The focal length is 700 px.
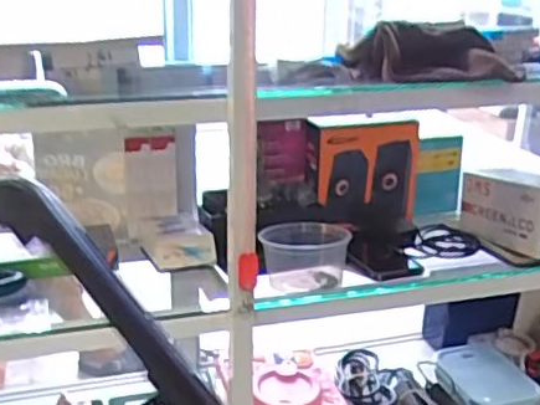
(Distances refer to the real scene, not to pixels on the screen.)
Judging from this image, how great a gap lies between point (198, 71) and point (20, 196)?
74.1 cm

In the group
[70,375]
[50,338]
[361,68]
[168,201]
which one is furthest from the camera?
[70,375]

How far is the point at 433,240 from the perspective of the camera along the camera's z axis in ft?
3.333

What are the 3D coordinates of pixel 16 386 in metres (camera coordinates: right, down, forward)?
(-0.414, 0.301, 1.126)

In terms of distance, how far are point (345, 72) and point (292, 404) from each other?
1.630 feet

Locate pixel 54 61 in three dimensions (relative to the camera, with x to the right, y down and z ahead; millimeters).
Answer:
(-242, -158, 774)

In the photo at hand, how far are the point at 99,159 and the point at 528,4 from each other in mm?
2075

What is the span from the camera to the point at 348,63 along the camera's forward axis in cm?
87.1

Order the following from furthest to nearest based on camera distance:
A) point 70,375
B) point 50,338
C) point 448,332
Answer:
point 448,332, point 70,375, point 50,338

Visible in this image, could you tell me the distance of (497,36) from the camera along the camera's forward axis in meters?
0.984

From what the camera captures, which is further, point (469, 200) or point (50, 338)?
point (469, 200)

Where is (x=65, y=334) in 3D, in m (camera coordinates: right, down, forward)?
(-0.220, 0.142, 0.742)

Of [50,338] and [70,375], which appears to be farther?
[70,375]

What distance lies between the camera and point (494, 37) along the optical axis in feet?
3.187

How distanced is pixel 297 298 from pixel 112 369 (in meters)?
0.461

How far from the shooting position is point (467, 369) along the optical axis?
45.77 inches

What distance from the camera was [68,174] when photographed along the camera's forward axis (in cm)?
99.6

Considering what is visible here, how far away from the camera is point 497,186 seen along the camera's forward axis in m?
1.006

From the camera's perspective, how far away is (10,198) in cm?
142.3

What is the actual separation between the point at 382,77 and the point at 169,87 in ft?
0.855

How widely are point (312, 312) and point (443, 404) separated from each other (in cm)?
36.5

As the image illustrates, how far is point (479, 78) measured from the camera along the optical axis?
796 mm

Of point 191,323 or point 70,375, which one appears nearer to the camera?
point 191,323
